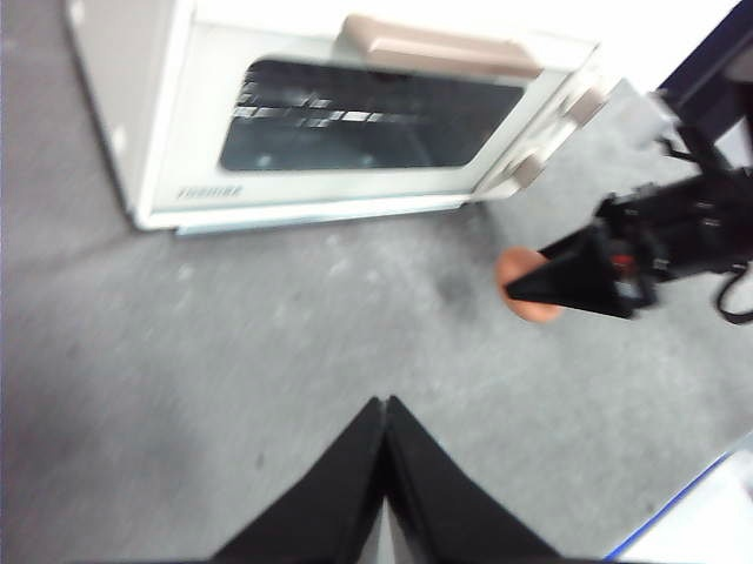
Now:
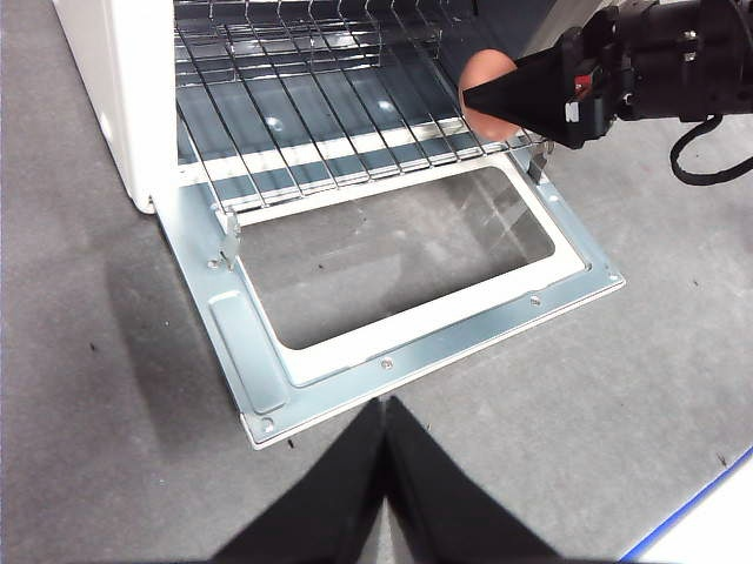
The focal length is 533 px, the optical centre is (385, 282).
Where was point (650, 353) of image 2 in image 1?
[588, 405]
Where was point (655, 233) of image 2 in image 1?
hidden
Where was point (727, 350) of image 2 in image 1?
[654, 409]
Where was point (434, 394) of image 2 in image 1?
hidden
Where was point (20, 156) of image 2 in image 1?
[17, 161]
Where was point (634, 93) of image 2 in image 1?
moved
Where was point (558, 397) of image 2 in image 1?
[508, 438]
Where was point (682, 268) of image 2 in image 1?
[616, 333]
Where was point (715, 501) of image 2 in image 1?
[644, 545]
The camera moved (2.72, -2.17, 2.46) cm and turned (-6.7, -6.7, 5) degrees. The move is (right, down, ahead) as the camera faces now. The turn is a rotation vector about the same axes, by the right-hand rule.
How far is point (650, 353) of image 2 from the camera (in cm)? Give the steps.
In image 1: (588, 405)
Lens distortion: small
With the camera's turn undone = (588, 405) rotated by (6.7, 6.7, -5) degrees = (666, 324)
Parallax in y = 324 − 353 = -29 px
Pixels from centre = 324 − 282 = 42 px
Depth = (focal length × move down − pixels from centre × move ahead) ÷ parallax = (533 × (-2.17) − 42 × 2.46) ÷ (-29) = (-1156.61 − 103.32) ÷ (-29) = -1259.93 ÷ (-29) = 43.4 cm
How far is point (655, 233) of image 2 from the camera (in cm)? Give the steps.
In image 1: hidden, so can't triangulate
Depth by eye ≈ 51.2 cm
